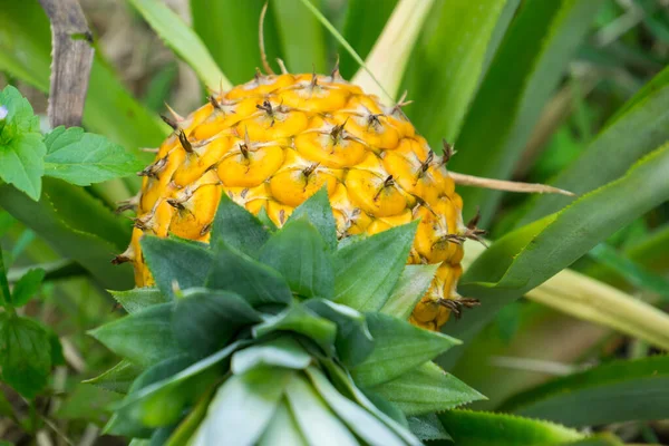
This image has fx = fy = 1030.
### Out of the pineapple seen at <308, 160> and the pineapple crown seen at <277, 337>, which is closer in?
the pineapple crown

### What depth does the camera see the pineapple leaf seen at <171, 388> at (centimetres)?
about 29.0 cm

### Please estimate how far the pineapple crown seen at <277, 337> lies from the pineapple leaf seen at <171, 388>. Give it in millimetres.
about 37 mm

